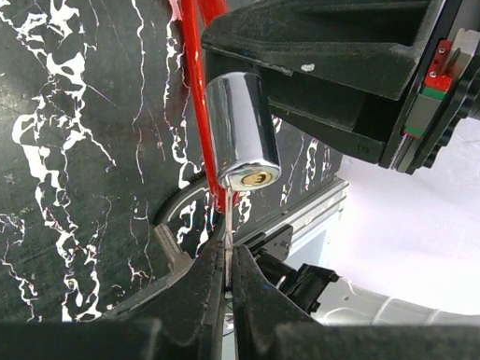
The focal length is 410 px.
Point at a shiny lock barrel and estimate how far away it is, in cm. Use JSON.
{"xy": [242, 125], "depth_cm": 14.4}
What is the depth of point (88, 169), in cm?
32.2
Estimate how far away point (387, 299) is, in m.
0.443
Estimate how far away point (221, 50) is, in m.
0.156
